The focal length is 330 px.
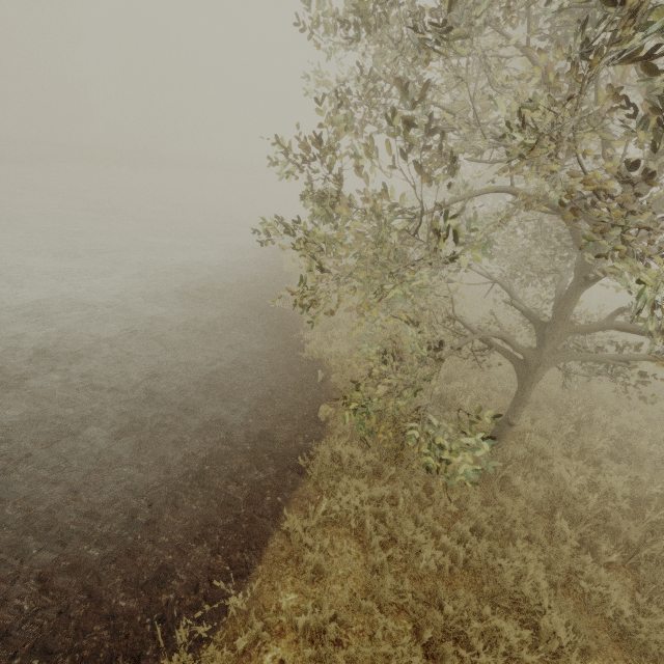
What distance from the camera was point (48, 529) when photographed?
4074 millimetres

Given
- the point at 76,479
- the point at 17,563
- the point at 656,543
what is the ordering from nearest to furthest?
the point at 17,563 → the point at 76,479 → the point at 656,543

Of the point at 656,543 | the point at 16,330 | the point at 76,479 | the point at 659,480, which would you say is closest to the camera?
the point at 76,479

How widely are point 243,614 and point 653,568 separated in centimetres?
574

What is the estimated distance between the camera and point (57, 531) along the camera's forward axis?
407 centimetres

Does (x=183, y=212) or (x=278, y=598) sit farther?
(x=183, y=212)

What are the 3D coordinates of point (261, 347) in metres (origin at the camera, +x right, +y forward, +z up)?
(-1.83, 8.68, -0.39)

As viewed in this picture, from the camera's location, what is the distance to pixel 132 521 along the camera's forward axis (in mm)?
4344

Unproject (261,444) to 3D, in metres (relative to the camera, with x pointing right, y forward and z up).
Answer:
(-1.24, 5.87, -1.99)

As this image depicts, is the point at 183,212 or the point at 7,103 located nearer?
the point at 183,212

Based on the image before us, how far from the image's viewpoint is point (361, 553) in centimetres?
449

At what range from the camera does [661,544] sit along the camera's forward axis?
532 centimetres

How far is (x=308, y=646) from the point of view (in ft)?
11.7

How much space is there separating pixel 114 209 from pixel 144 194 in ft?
19.6

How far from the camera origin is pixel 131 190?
23.6 m

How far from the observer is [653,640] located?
151 inches

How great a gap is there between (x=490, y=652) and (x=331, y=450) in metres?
2.91

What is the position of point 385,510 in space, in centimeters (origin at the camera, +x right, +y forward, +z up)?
(80, 497, -268)

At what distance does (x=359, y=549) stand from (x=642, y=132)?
5.33 metres

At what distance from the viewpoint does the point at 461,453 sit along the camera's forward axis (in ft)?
12.8

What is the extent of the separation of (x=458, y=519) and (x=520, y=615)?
1361 mm

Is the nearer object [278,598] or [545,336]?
[278,598]

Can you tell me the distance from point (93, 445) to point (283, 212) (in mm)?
26212
